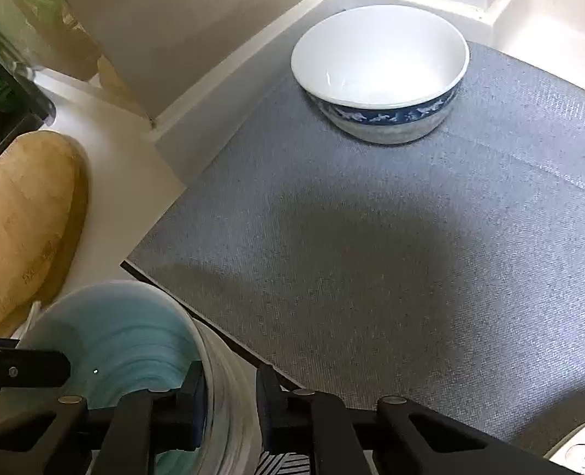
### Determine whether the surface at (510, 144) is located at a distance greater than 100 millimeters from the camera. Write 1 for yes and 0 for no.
1

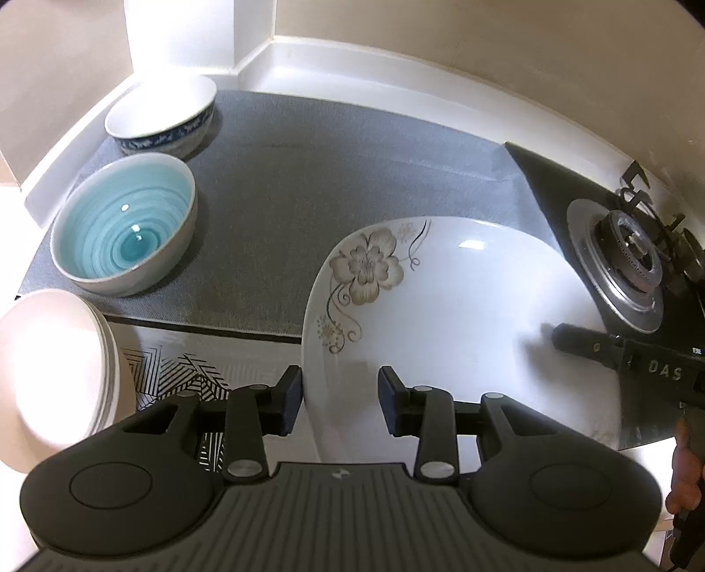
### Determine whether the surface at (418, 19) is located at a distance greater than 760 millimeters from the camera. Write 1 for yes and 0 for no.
0

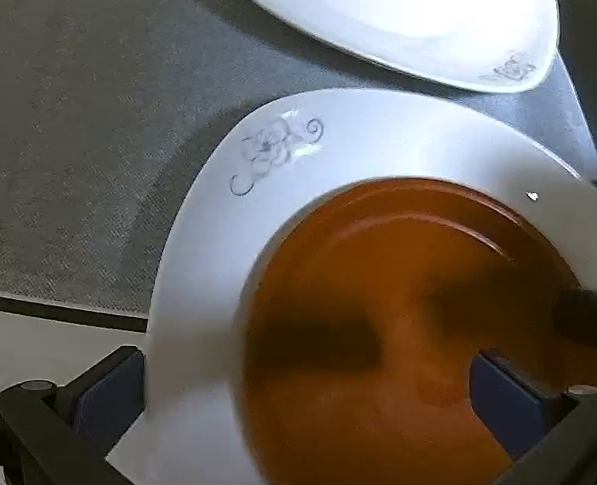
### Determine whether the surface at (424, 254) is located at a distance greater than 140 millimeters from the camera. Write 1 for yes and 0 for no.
1

